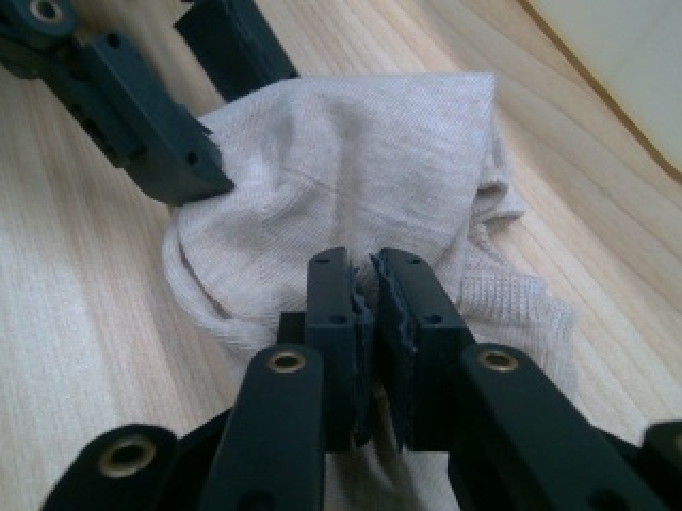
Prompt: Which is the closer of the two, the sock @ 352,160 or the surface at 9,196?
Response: the sock @ 352,160

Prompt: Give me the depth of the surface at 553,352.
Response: 10.3 centimetres

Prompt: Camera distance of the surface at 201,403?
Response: 10.6 centimetres

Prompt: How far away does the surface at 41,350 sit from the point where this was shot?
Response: 10.7 centimetres

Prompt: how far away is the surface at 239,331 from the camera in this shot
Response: 9.1 centimetres

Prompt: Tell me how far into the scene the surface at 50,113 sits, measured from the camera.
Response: 13.7 centimetres

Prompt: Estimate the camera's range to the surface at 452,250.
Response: 9.2 centimetres

